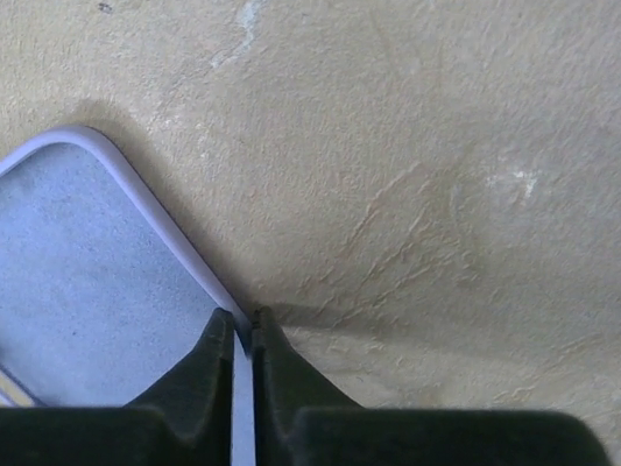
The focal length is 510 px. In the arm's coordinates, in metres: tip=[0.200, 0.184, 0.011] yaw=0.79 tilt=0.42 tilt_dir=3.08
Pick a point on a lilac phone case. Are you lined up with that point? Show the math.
Lilac phone case: at (61, 281)
Going straight down, the gripper lands at: (247, 309)
Gap right in the picture ≈ -0.060 m
Gap up in the picture ≈ 0.002 m
Picture right, in the arm's axes = (cos(yaw), sin(yaw)) = (cos(0.79), sin(0.79)) = (0.704, 0.710)
Picture up, in the arm's axes = (-sin(yaw), cos(yaw)) = (-0.710, 0.704)
Move = gap right × picture right + gap up × picture up = -0.060 × (0.704, 0.710) + 0.002 × (-0.710, 0.704) = (-0.044, -0.041) m
New position = tip + move = (0.200, 0.184) + (-0.044, -0.041) = (0.156, 0.143) m
Length of the move = √((-0.044)² + (-0.041)²) = 0.060 m
Lined up (within 0.02 m)? 0.060 ≥ 0.02, so no
